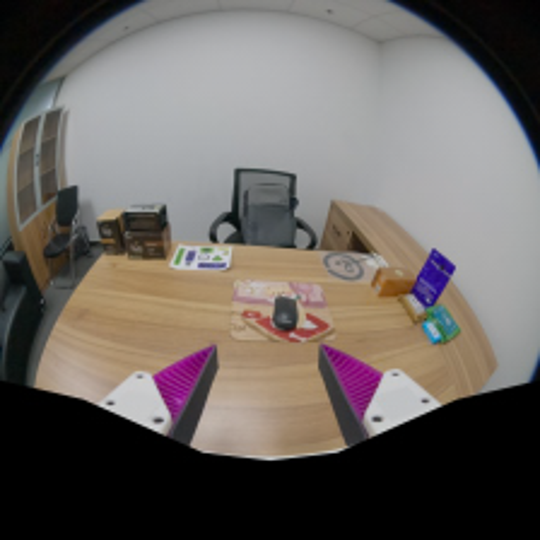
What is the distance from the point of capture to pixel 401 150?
1191 millimetres

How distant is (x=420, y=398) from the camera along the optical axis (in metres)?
0.063

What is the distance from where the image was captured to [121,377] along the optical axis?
0.307 metres

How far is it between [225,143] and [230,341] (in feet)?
5.172

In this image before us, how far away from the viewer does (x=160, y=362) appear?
36.5 centimetres

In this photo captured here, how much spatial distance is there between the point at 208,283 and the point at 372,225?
103.1 centimetres

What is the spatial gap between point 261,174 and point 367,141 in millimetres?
1086

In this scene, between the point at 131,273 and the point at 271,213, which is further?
the point at 271,213

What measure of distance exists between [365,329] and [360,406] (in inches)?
19.43

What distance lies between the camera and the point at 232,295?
56.0 centimetres

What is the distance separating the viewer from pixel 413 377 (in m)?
0.389

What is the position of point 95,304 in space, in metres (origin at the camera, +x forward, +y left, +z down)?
(0.429, 0.493, 0.101)

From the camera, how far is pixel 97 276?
0.516 m

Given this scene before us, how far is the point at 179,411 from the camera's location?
7.5cm

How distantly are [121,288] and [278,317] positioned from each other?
1.502 ft

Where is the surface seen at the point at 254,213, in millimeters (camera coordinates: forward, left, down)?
(1254, 97, -339)

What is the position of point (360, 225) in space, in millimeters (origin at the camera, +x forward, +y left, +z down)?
(1122, -518, -251)

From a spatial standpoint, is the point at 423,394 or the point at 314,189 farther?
the point at 314,189

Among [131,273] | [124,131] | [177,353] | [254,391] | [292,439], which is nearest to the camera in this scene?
[292,439]

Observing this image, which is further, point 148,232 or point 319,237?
point 319,237

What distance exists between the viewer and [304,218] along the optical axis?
75.25 inches

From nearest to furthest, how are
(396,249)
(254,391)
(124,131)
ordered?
(254,391)
(396,249)
(124,131)

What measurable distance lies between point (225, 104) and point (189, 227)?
116.6 cm
